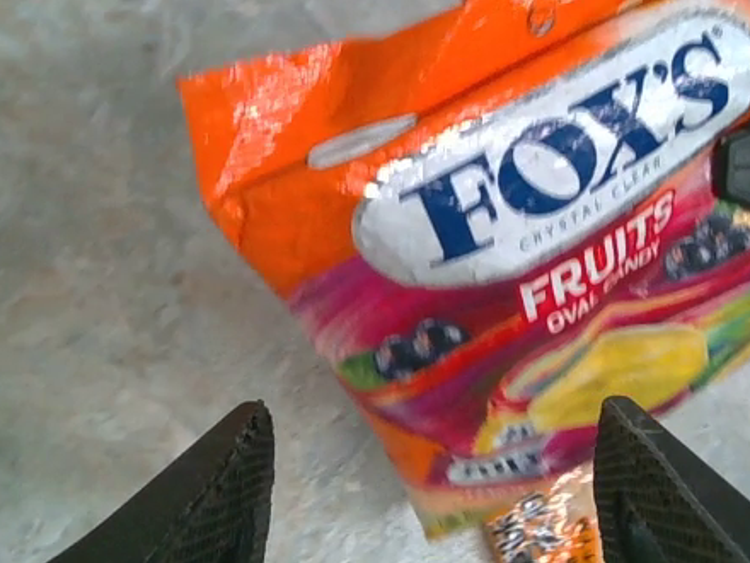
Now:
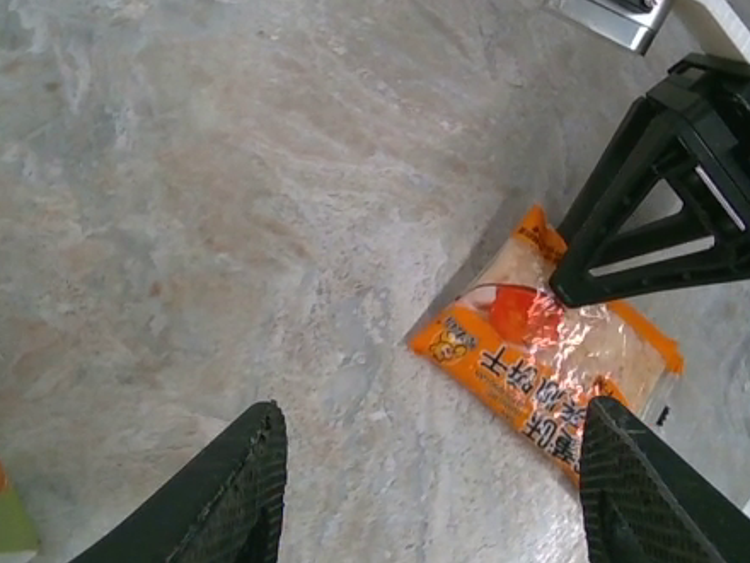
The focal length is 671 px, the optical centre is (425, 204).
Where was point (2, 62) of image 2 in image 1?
[111, 8]
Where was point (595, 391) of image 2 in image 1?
[574, 535]
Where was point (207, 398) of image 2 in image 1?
[191, 408]
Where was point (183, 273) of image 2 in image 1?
[210, 272]
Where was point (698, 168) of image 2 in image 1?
moved
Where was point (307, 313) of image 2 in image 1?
[316, 356]
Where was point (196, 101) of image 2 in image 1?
hidden
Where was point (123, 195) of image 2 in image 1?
[179, 175]
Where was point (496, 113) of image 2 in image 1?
hidden
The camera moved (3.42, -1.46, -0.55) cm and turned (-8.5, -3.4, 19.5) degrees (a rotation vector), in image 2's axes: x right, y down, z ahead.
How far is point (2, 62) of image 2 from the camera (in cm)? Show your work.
Same point in image 1: (111, 8)
Lens distortion: small
Without the rotation = (111, 8) rotated by (8.5, 3.4, -19.5) degrees = (81, 18)
Disparity in x = 81 − 2 = 79 px
Pixels from centre = 81 − 425 = -344 px
Depth = (focal length × move right − pixels from centre × move ahead) ÷ disparity = (671 × 3.42 − (-344) × (-0.55)) ÷ 79 = (2294.82 − 189.2) ÷ 79 = 2105.62 ÷ 79 = 26.7 cm
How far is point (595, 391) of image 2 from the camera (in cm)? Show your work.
Same point in image 1: (574, 535)
Lens distortion: small
Without the rotation = (574, 535) rotated by (8.5, 3.4, -19.5) degrees = (689, 354)
Disparity in x = 689 − 595 = 94 px
Pixels from centre = 689 − 425 = 264 px
Depth = (focal length × move right − pixels from centre × move ahead) ÷ disparity = (671 × 3.42 − 264 × (-0.55)) ÷ 94 = (2294.82 − (-145.2)) ÷ 94 = 2440.02 ÷ 94 = 26.0 cm
